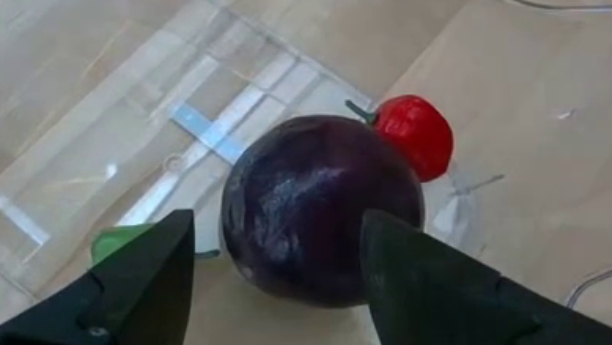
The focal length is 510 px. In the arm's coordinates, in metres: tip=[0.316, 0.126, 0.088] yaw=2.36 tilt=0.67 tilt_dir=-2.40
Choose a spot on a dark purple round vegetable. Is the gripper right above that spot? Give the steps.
Dark purple round vegetable: pixel (320, 172)
Where the gripper would land: (265, 255)
Offset right in the picture: about 0.016 m
Offset up in the picture: about 0.023 m
Picture right, in the arm's axes = (cos(yaw), sin(yaw)) = (cos(2.36), sin(2.36)) = (-0.710, 0.704)
Picture up, in the arm's axes = (-sin(yaw), cos(yaw)) = (-0.704, -0.710)
Move = offset right * picture right + offset up * picture up = 0.016 * (-0.710, 0.704) + 0.023 * (-0.704, -0.710) = (-0.028, -0.005) m
New position = tip + move = (0.316, 0.126) + (-0.028, -0.005) = (0.288, 0.121) m
Length of the move = sqrt((-0.028)^2 + (-0.005)^2) = 0.028 m
Lined up (within 0.02 m)? 0.028 >= 0.02, so no
